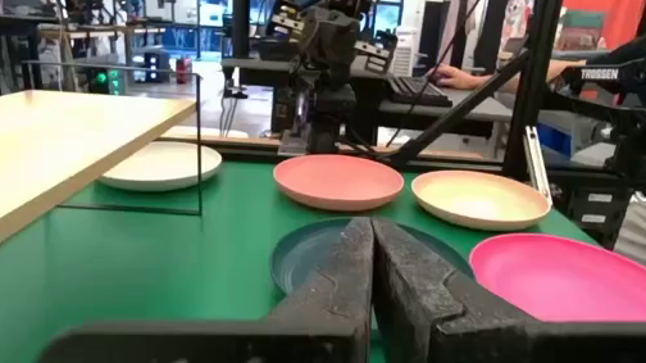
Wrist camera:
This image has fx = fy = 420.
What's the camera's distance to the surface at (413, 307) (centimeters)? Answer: ~6.7 cm
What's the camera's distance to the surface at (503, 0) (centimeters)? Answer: ~445.9 cm
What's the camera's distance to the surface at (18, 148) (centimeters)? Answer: ~30.4 cm
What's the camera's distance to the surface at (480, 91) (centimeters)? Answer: ~76.9 cm
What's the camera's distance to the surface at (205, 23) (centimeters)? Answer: ~448.1 cm
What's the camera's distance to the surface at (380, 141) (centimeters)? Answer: ~115.2 cm
